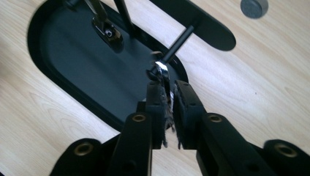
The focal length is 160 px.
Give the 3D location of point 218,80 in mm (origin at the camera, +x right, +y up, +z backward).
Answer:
(112, 13, -281)

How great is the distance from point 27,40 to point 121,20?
168 mm

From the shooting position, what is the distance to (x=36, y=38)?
0.286 m

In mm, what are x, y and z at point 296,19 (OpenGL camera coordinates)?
(254, 122, -283)

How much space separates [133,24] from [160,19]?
55 millimetres

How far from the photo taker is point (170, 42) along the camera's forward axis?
28.6 cm

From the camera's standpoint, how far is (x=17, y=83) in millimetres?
290

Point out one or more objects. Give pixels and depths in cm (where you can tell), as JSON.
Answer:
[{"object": "peg", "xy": [179, 40]}, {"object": "small grey round disc", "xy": [253, 8], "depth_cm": 28.5}, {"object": "small silvery metal fob", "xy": [163, 75]}]

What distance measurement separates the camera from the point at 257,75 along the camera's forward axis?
0.917 ft

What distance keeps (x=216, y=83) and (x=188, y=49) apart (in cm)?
7.8

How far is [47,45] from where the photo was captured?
29.1 centimetres

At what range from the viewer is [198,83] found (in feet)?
0.922

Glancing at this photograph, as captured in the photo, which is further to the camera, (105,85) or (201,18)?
(105,85)

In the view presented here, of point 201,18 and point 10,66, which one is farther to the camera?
point 10,66

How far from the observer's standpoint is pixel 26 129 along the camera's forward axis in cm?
28.5

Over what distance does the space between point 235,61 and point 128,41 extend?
19.5 centimetres

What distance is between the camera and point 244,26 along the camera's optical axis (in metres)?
0.285

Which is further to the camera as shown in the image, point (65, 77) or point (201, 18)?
point (65, 77)
